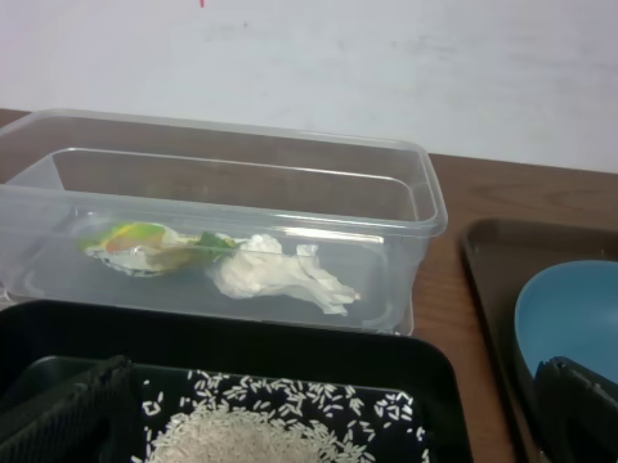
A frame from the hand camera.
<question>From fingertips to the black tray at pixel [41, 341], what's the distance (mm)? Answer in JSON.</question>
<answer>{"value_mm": 243}</answer>
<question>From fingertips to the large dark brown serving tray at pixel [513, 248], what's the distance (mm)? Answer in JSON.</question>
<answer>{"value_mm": 353}</answer>
